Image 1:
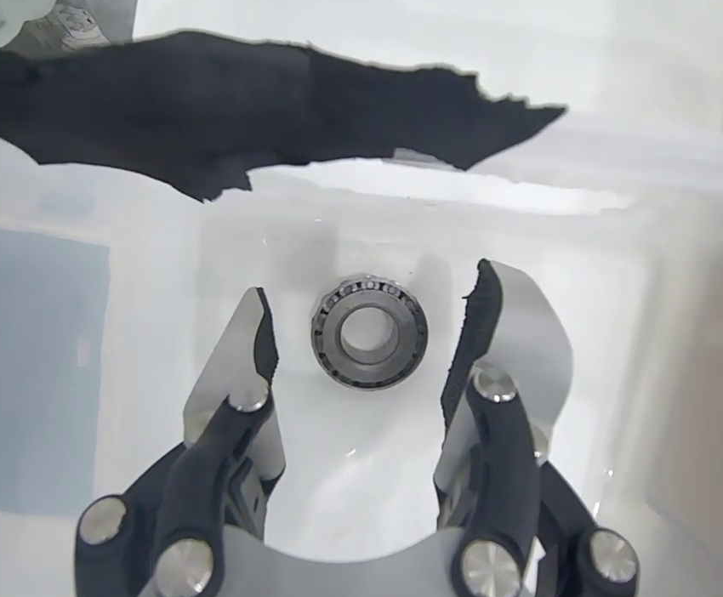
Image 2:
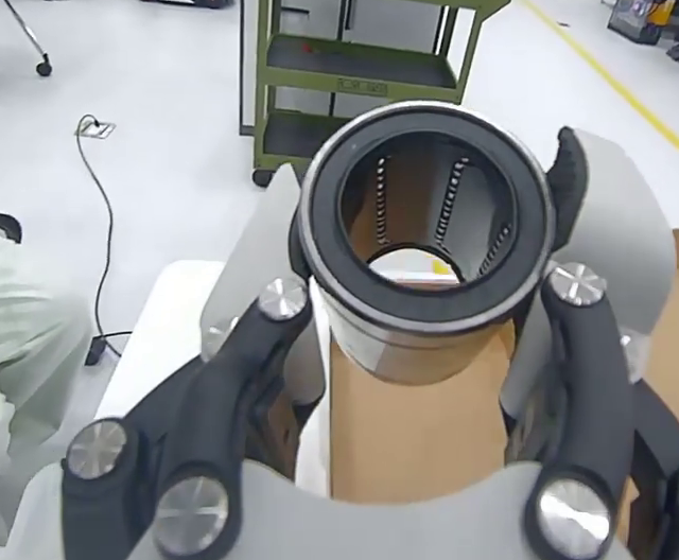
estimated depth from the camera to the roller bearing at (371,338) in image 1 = 146 millimeters
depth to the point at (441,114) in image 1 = 42 millimeters
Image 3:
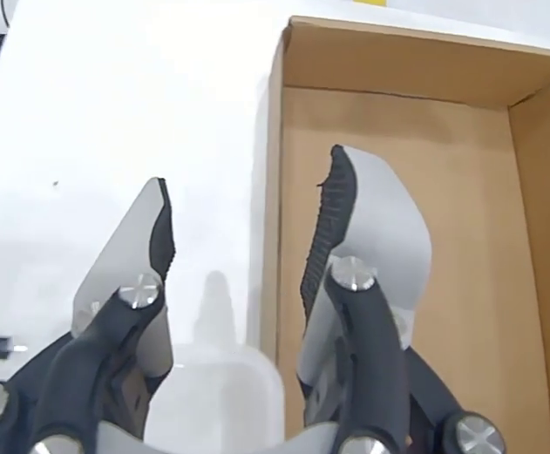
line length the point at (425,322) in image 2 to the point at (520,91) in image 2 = 2723 millimeters
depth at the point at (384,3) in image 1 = 129 millimeters
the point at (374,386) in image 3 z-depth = 72 millimeters
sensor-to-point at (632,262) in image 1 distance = 146 millimeters
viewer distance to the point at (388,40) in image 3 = 270 millimeters
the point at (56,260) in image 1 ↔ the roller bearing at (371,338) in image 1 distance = 115 millimeters
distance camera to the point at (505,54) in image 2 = 2851 millimeters
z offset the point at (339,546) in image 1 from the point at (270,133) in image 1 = 119 millimeters
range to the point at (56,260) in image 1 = 140 millimeters
